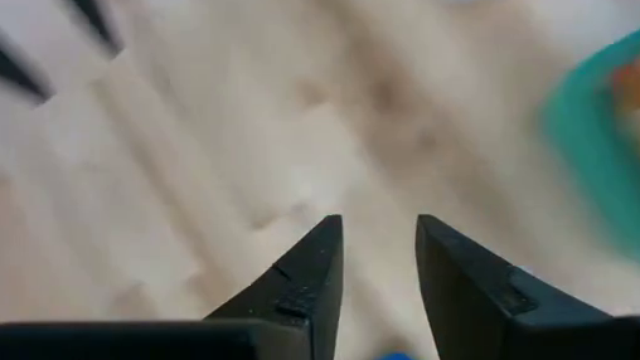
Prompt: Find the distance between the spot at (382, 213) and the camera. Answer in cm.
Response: about 25.7 centimetres

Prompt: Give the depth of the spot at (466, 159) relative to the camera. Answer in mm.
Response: about 246 millimetres

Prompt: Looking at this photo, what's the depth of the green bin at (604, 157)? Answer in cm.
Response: about 23.0 centimetres

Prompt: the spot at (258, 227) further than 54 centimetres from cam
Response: no

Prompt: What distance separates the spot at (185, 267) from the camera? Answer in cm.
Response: about 28.4 centimetres

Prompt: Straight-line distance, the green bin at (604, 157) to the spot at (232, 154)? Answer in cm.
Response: about 23.0 centimetres

